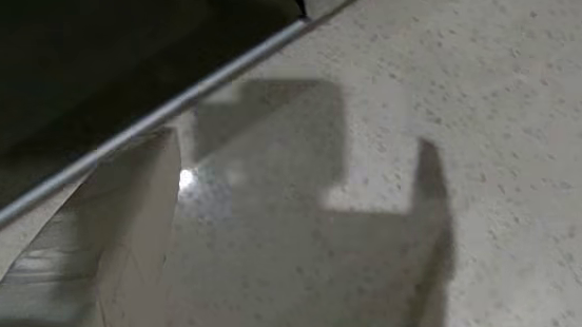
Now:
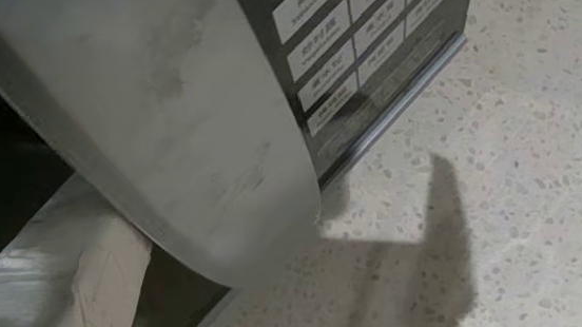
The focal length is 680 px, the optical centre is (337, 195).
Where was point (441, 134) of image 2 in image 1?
out of view
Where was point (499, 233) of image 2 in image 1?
[503, 66]
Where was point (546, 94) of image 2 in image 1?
out of view
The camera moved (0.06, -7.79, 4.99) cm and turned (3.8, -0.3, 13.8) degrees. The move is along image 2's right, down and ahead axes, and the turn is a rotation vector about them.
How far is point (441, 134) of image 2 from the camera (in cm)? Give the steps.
In image 1: out of view, so can't triangulate
Depth by eye ≈ 30.9 cm
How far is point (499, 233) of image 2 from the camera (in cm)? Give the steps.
In image 1: (503, 66)
Lens distortion: small
Corrected for the turn = (503, 66) rotated by (-3.8, 0.3, -13.8) degrees = (475, 76)
Disparity in y = 76 - 233 = -157 px
Pixels from centre = 76 - 195 = -119 px
Depth = (focal length · move down - pixels from centre · move ahead) / disparity = (680 · (-7.79) - (-119) · 4.99) / (-157) = (-5297.2 - (-593.81)) / (-157) = -4703.39 / (-157) = 30.0 cm
